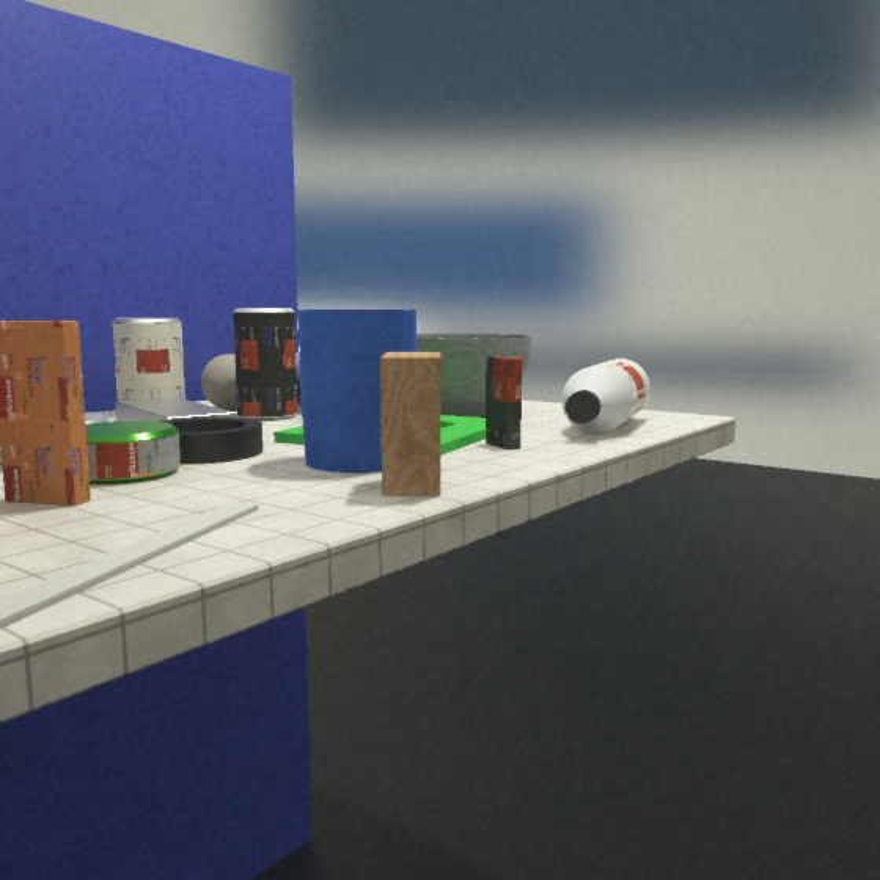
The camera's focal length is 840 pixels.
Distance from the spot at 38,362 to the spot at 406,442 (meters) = 0.23
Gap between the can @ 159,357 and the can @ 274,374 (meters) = 0.07
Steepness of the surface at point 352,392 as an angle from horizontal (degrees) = 89
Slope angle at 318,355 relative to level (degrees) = 90
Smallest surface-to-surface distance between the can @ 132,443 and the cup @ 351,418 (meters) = 0.09
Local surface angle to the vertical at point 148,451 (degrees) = 0
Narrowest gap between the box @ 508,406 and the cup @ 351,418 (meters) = 0.09
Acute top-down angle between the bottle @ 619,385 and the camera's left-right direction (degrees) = 67
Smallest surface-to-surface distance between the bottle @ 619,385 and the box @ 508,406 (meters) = 0.05
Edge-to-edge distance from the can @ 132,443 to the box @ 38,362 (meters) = 0.04
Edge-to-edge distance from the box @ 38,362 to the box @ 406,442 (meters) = 0.19
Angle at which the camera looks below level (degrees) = 9
